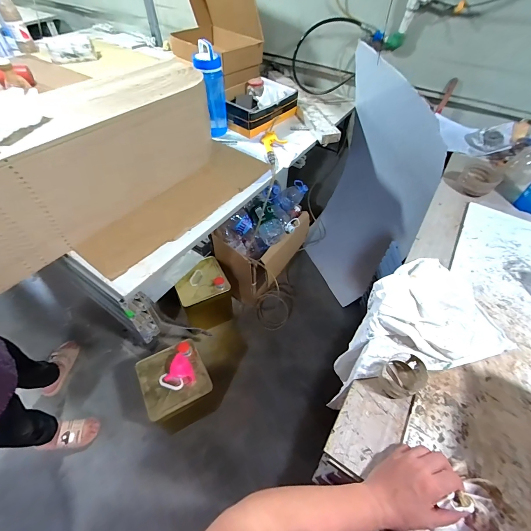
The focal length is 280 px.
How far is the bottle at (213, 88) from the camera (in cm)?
102.2
